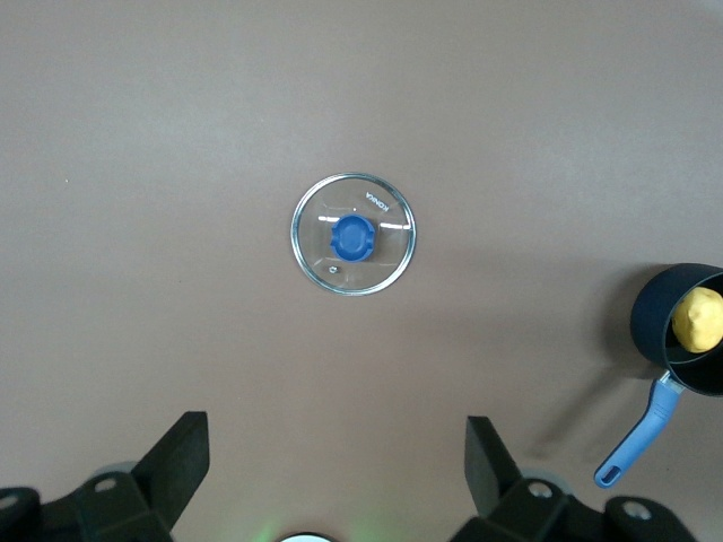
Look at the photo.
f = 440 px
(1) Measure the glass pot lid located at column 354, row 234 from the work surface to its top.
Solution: About 0.055 meters
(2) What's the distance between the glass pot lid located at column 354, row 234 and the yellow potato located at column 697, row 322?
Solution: About 0.464 meters
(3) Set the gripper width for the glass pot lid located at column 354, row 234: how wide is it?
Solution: About 0.173 meters
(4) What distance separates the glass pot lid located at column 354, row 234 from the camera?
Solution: About 0.563 meters
